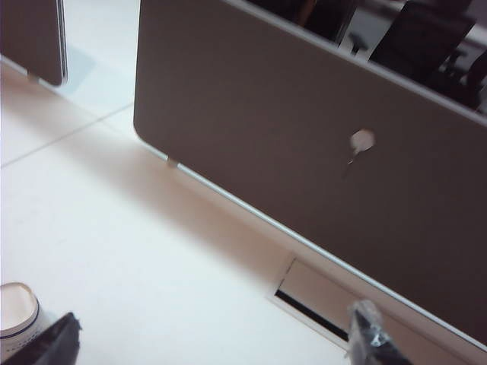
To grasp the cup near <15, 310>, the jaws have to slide left.
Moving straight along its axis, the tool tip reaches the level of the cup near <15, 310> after 16.6 centimetres.
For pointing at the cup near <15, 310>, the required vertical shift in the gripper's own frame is down.
